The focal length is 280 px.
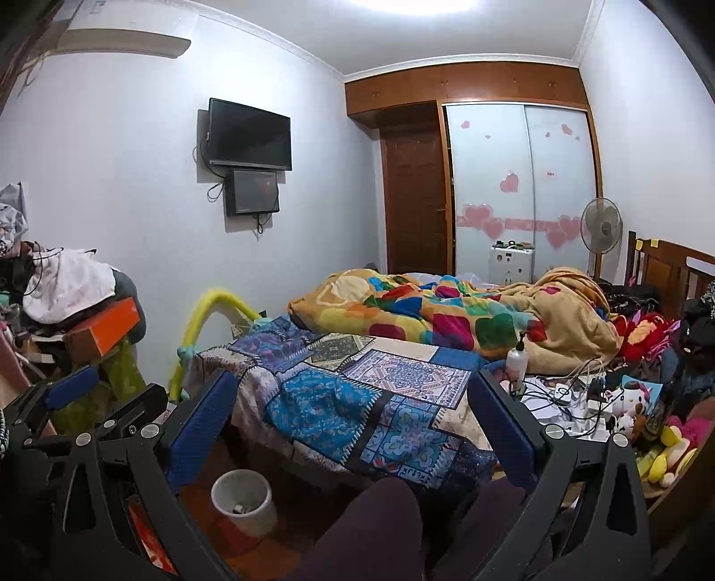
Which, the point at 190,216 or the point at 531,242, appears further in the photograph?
the point at 531,242

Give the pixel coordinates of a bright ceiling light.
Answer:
(415, 6)

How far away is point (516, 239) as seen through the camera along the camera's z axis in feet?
6.960

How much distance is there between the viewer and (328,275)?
100.29 inches

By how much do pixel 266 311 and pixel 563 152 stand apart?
289.4 cm

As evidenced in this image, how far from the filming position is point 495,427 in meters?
0.100

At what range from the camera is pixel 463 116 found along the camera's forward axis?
202.2cm

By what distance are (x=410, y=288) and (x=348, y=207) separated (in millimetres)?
1788

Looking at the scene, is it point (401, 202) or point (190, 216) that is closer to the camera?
point (190, 216)

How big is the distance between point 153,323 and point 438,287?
4.932ft

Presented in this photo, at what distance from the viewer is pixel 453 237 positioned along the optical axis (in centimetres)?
242.1

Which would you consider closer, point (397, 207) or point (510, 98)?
point (510, 98)

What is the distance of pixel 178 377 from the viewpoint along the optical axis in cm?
124.6

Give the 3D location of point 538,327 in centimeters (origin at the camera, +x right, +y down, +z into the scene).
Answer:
(67.1, 10.9, 80.4)

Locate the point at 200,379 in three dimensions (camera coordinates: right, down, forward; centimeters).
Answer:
(-52.2, 29.1, 84.1)

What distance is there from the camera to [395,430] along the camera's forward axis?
55.9 cm

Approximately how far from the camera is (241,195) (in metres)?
1.500

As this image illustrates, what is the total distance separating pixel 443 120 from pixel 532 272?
63.60 inches
